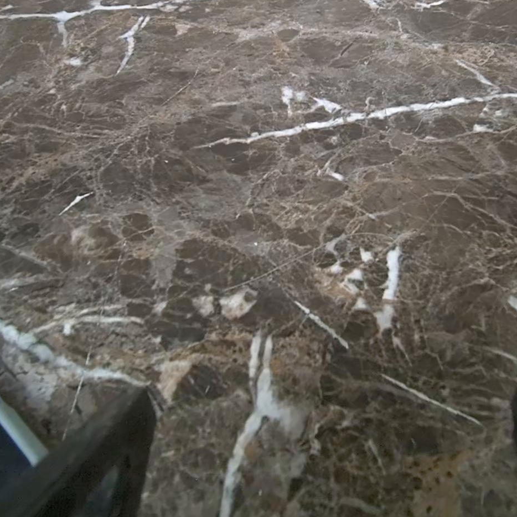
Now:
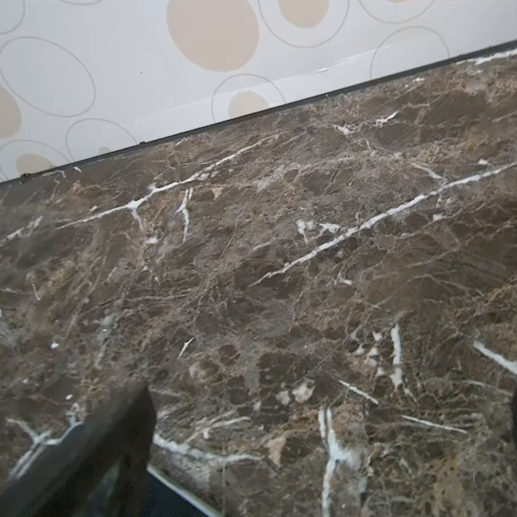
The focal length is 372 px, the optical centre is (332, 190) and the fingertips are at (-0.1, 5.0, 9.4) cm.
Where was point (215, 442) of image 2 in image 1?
[78, 343]
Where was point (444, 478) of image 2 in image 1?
[433, 486]
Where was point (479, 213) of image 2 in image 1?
out of view
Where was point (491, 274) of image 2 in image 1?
out of view
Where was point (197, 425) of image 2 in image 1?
[58, 312]
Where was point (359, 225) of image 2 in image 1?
[368, 112]
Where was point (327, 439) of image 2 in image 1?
[258, 381]
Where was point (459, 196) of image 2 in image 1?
[514, 112]
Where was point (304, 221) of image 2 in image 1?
[293, 89]
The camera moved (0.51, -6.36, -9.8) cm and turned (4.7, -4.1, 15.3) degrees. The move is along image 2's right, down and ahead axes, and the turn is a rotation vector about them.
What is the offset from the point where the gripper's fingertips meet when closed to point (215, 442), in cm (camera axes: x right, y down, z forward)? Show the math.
Match in image 1: (78, 343)
Lens distortion: small
Without the rotation = (78, 343) rotated by (-4.7, 4.1, -15.3) degrees = (157, 432)
Parallax in x = 157 − 215 = -58 px
Pixels from centre = 157 − 332 = -175 px
Depth = (focal length × move right − pixels from centre × move ahead) / parallax = (372 × 0.51 − (-175) × (-9.8)) / (-58) = (189.72 − 1715) / (-58) = -1525.28 / (-58) = 26.3 cm
Right of the camera ≈ -8.3 cm
Down from the camera ≈ 16.7 cm
From the fingertips = (right, down, depth) − fingertips = (-8.3, 16.7, 26.3) − (-0.1, 5.0, 9.4) = (-8.2, 11.7, 16.9) cm
Between the fingers? no
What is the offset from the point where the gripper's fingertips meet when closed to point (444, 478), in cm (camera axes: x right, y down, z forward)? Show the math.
Match in image 1: (433, 486)
Lens distortion: small
Without the rotation = (433, 486) rotated by (-4.7, 4.1, -15.3) degrees = (558, 504)
Parallax in x = 558 − 444 = 114 px
Pixels from centre = 558 − 332 = 226 px
Depth = (focal length × move right − pixels from centre × move ahead) / parallax = (372 × 0.51 − 226 × (-9.8)) / 114 = (189.72 − (-2214.8)) / 114 = 2404.52 / 114 = 21.1 cm
Right of the camera ≈ 6.3 cm
Down from the camera ≈ 15.3 cm
From the fingertips = (right, down, depth) − fingertips = (6.3, 15.3, 21.1) − (-0.1, 5.0, 9.4) = (6.4, 10.3, 11.7) cm
Between the fingers? no
